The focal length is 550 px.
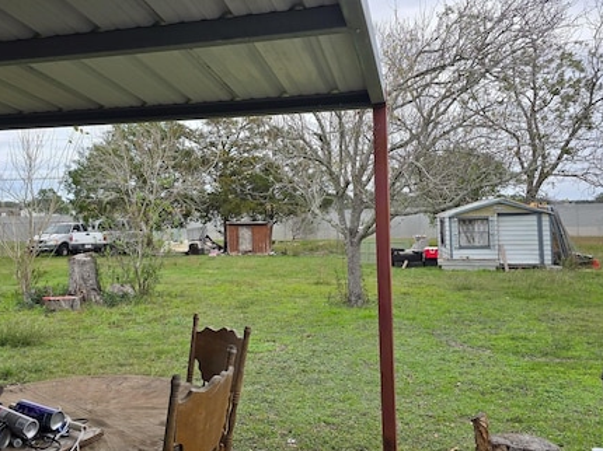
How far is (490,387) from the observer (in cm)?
466

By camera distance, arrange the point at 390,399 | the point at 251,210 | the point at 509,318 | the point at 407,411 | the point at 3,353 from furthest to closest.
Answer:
the point at 251,210 > the point at 509,318 > the point at 3,353 > the point at 407,411 > the point at 390,399

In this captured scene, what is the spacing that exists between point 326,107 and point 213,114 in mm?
584

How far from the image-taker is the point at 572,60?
37.0 feet

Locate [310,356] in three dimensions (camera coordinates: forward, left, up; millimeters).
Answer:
(5501, -78, -1269)

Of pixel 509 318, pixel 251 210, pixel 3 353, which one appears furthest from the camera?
pixel 251 210

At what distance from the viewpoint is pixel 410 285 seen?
9.45 metres

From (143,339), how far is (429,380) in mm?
3065

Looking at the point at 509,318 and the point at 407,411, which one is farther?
the point at 509,318

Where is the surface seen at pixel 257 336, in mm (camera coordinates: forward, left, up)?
(6275, 505, -1244)

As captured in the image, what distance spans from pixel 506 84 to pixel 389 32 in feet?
6.36

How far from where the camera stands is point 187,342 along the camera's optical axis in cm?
603

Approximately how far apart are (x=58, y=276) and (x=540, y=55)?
8855 millimetres

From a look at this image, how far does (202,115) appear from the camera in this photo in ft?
9.34

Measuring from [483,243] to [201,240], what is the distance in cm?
861

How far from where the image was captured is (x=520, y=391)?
15.0 ft

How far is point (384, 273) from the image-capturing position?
8.52 ft

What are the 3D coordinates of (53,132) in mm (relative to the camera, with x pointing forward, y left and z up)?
(8605, 4017, 1510)

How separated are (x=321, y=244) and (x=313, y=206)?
24.2 feet

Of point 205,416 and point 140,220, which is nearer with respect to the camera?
point 205,416

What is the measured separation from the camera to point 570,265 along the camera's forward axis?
10.7m

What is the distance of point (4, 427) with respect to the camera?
1554 millimetres

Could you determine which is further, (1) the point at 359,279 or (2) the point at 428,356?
(1) the point at 359,279
